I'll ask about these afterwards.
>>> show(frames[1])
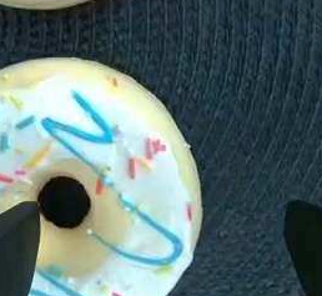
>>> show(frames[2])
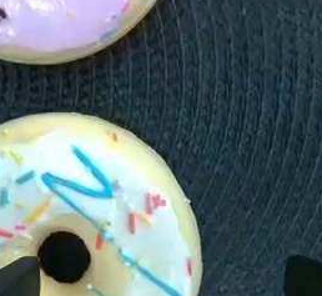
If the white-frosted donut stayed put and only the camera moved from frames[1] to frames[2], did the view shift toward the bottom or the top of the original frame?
The top.
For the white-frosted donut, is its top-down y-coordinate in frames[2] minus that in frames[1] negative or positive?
Positive.
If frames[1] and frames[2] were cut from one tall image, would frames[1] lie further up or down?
Down.
